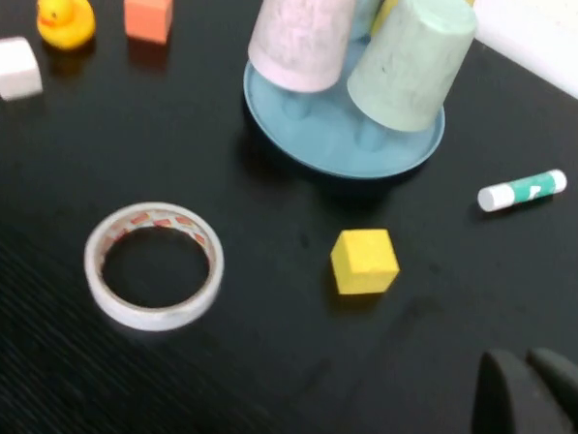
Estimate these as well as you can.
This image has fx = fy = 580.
depth diff point (x=544, y=134) - point (x=529, y=288):
11.4 cm.
depth diff point (x=157, y=14) - point (x=386, y=117):
7.4 cm.
depth diff point (x=315, y=222) - point (x=129, y=372):
9.8 cm.
